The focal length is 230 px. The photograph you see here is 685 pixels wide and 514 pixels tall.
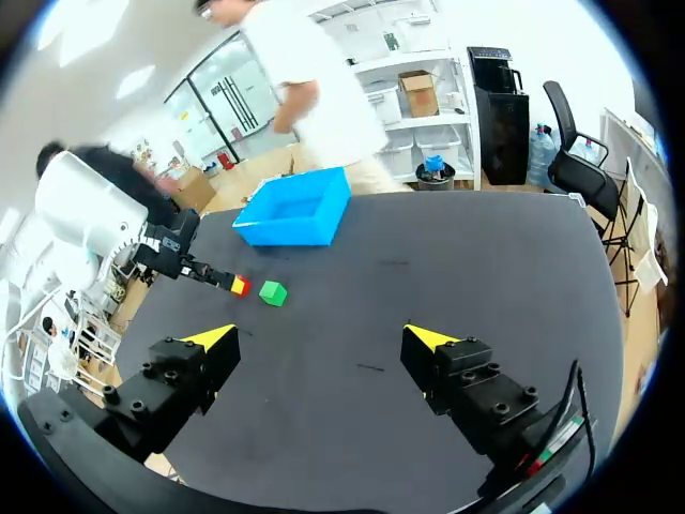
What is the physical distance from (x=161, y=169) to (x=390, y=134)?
446.2 cm

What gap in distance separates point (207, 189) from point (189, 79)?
2.303m

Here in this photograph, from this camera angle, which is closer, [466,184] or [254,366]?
[254,366]

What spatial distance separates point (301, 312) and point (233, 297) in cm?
17.0

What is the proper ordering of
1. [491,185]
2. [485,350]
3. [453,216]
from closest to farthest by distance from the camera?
[485,350] < [453,216] < [491,185]

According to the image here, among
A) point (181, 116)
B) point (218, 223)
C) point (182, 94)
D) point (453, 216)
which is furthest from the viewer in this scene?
point (181, 116)

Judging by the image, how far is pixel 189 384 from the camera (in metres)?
0.060

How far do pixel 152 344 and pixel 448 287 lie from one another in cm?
66.7

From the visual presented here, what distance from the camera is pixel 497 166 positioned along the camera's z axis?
1.179 meters

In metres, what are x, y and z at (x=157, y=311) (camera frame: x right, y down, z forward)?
(-0.504, 0.178, 0.505)

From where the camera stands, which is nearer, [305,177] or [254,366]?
[254,366]

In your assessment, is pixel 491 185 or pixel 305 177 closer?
pixel 305 177

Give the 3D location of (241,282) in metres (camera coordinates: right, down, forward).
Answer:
(-0.151, 0.054, 0.363)

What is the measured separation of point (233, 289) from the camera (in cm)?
35.2

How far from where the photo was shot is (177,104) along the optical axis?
310.2 centimetres

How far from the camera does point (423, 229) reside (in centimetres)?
35.8

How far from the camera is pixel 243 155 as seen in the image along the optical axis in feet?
12.719

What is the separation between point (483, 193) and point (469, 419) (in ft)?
1.409

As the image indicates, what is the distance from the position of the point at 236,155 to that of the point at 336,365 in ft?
14.726

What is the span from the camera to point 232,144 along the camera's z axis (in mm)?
3729

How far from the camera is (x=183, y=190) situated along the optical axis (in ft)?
9.105

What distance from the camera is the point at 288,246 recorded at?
0.461m

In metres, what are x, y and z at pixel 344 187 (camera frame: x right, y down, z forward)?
(0.030, -0.131, 0.463)
